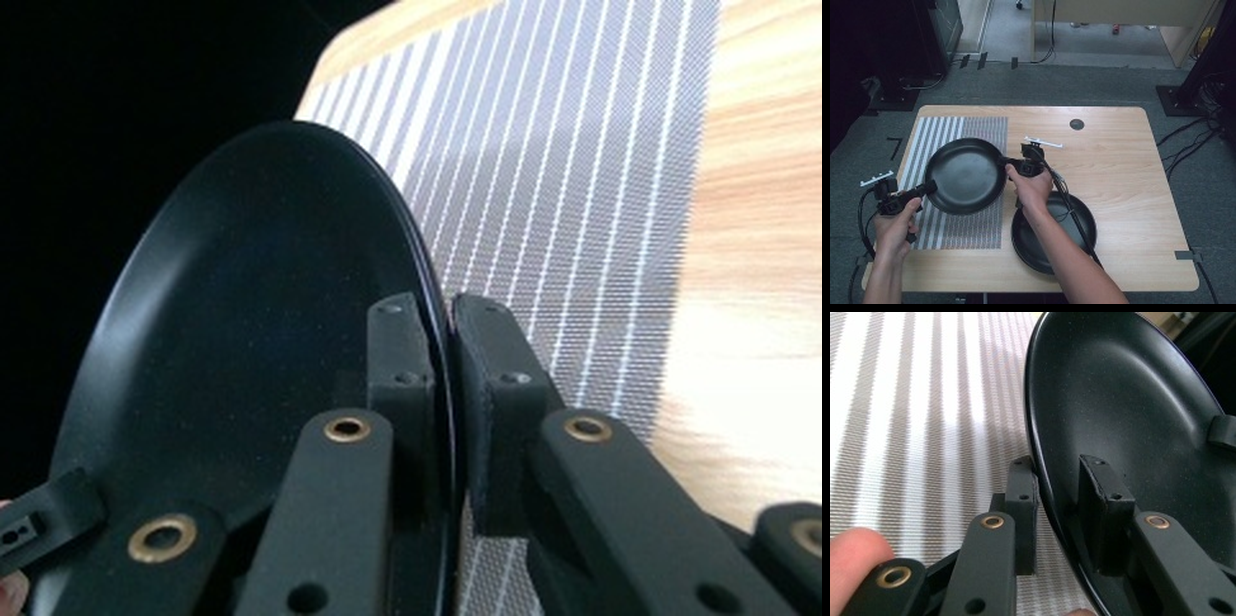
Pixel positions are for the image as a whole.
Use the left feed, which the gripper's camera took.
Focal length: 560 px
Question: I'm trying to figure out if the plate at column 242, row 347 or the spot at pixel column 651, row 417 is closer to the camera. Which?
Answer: spot at pixel column 651, row 417

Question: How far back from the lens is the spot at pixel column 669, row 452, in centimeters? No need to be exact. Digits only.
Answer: 17

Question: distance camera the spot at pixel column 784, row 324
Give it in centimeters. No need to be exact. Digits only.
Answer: 16

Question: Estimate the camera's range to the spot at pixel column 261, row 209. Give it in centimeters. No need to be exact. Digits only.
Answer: 20

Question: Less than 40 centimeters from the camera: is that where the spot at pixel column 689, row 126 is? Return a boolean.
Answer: True

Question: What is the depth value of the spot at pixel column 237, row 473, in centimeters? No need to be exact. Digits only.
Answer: 18

